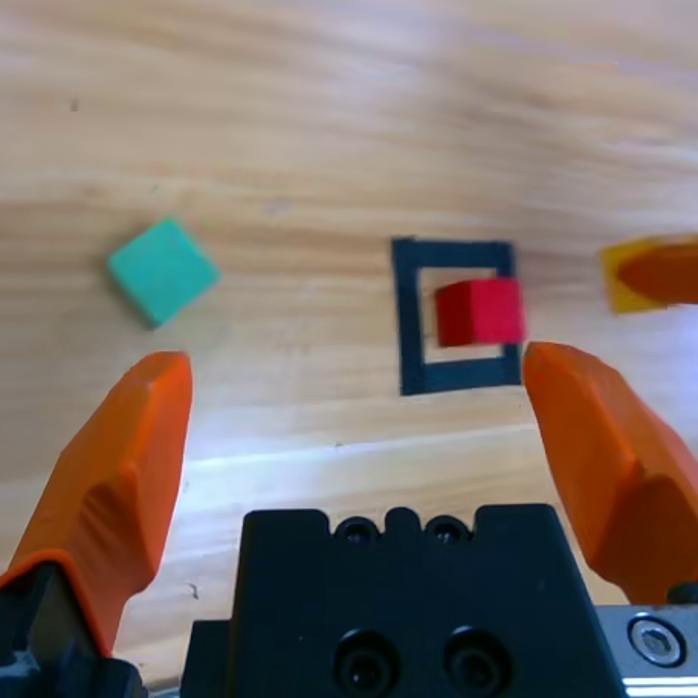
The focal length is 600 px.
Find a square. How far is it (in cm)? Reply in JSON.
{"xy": [422, 376], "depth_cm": 38.9}
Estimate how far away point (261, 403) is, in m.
0.347
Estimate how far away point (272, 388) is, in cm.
35.0
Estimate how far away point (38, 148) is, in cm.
31.2
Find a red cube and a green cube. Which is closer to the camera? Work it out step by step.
Red cube: pixel (480, 312), depth ≈ 36.4 cm
Green cube: pixel (161, 269), depth ≈ 29.1 cm
Comparison: 29.1 < 36.4
Closer: green cube
